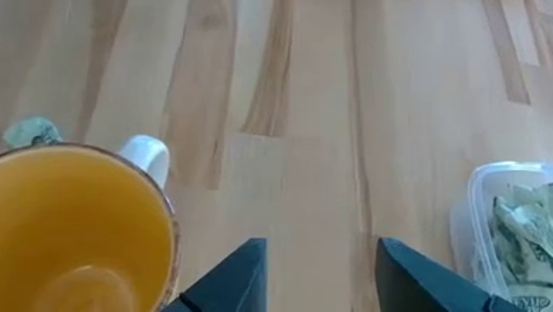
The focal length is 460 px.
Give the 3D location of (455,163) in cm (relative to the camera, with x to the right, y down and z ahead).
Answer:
(13.8, 0.6, 35.1)

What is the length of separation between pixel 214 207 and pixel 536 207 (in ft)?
0.693

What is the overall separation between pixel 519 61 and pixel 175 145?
1.089 feet

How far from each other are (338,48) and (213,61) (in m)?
0.106

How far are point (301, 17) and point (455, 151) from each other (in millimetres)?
169

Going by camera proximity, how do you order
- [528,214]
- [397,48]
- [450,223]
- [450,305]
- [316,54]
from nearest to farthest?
[450,305], [528,214], [450,223], [316,54], [397,48]

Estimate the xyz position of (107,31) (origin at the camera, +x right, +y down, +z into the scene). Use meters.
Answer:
(-0.123, -0.090, 0.345)

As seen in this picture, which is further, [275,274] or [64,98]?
[64,98]

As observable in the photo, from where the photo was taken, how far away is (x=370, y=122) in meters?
0.354

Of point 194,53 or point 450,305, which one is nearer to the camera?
point 450,305

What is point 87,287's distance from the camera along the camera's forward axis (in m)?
0.238

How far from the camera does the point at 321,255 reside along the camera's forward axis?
0.287 metres

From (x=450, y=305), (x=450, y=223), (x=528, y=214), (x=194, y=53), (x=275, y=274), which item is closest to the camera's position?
(x=450, y=305)

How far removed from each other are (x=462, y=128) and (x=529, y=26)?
179mm

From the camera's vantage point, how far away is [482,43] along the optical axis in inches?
17.14

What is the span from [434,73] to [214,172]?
0.217 meters

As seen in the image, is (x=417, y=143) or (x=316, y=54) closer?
(x=417, y=143)

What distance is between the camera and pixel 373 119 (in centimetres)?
35.6

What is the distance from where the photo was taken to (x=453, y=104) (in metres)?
0.384

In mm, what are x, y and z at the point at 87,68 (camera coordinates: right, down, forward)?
(-130, -60, 324)

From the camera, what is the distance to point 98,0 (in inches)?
14.14

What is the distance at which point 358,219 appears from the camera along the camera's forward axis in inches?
12.08

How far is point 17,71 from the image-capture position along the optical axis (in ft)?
1.020
